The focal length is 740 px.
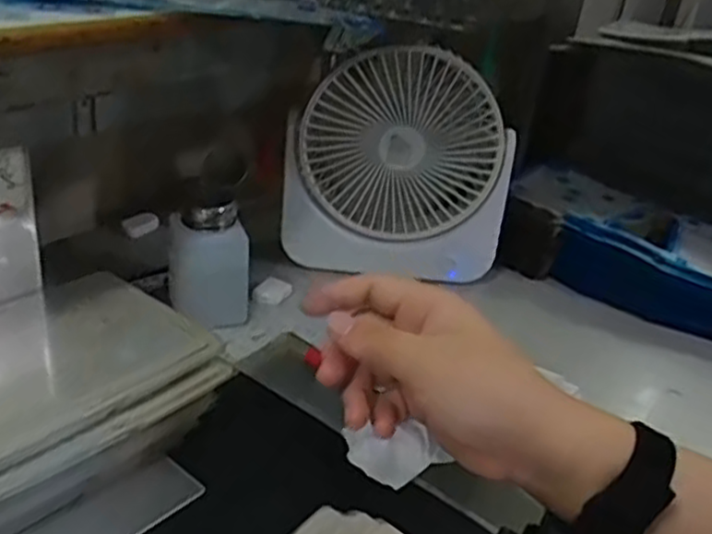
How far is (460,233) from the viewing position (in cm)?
65.3

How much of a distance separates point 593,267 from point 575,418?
1.151 ft

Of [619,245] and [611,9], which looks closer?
[619,245]

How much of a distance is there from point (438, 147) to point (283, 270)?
0.178 metres

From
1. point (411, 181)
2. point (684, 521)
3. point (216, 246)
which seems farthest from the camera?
point (411, 181)

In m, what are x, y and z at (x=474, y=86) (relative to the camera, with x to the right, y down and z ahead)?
(0.096, -0.146, 0.594)

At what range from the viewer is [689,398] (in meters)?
0.570

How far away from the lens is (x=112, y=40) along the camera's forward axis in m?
0.344

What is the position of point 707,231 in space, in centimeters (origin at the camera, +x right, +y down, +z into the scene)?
(34.0, -3.4, 70.9)

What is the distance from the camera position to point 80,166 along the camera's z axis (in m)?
0.716

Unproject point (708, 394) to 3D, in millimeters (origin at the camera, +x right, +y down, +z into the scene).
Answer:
(277, 100, 575)

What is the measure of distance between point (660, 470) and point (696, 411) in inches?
10.28

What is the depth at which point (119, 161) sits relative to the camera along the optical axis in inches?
29.45

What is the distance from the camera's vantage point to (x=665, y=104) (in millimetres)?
808

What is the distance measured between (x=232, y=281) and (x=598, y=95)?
0.516 m

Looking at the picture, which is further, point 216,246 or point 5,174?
point 216,246

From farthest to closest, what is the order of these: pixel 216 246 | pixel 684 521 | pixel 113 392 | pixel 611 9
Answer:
pixel 611 9 > pixel 216 246 > pixel 113 392 > pixel 684 521

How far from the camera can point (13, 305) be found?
471 millimetres

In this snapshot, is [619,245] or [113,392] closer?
[113,392]

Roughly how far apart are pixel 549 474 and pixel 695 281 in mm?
368

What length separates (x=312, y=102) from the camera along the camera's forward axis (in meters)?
0.597

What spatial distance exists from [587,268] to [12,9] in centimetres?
51.8

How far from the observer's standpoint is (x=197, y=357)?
0.439m
